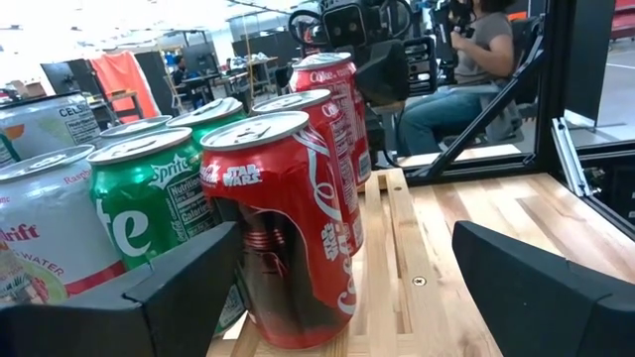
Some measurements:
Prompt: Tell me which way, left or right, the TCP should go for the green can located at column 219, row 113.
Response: left

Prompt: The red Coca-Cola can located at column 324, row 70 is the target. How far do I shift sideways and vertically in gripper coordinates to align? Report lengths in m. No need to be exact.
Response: left: 0.01 metres, up: 0.05 metres

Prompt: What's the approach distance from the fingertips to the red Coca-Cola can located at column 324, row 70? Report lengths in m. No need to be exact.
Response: approximately 0.18 metres

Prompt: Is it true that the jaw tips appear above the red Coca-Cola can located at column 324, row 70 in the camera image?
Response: no

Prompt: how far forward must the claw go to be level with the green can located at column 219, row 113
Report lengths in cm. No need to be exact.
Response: approximately 12 centimetres

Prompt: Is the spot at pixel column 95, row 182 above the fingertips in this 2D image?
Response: yes

